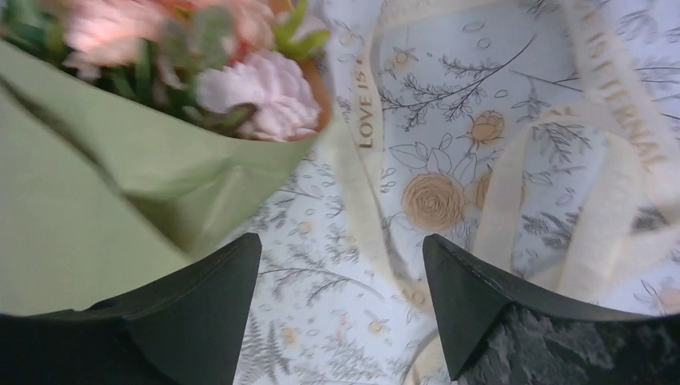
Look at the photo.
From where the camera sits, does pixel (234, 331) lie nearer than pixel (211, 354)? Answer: No
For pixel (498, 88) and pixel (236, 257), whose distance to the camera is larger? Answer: pixel (498, 88)
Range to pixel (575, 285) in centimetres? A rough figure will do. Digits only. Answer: 20
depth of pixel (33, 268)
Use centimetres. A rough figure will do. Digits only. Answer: 26
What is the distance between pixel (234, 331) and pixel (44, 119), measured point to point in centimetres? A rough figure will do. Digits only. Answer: 22
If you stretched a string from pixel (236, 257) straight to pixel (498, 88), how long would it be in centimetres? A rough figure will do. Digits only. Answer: 17
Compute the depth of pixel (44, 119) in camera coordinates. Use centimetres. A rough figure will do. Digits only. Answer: 23
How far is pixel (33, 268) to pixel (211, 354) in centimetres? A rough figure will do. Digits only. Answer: 26
